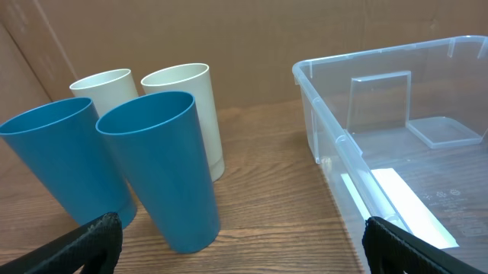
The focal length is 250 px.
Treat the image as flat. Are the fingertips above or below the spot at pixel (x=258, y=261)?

above

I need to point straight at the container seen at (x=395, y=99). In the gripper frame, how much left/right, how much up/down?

right: 24.4 centimetres; down: 4.7 centimetres

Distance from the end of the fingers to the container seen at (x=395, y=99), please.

40.1 centimetres

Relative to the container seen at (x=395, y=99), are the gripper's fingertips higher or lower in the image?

lower

